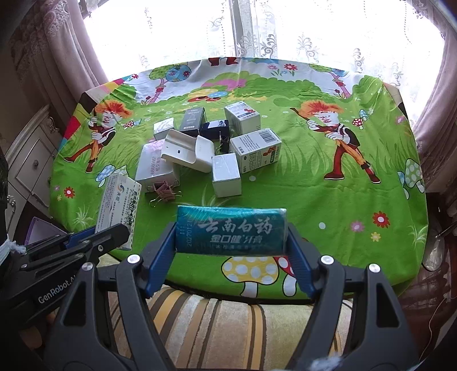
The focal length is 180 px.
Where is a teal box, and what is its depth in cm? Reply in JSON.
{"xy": [230, 230], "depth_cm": 9.8}
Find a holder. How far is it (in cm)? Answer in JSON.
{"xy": [187, 153], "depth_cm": 27.6}
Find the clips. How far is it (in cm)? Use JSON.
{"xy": [164, 193], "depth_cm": 23.4}
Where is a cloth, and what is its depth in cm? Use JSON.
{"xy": [314, 183], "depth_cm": 24.1}
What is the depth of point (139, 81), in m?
0.534
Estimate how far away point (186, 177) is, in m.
0.274
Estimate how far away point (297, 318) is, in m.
0.114
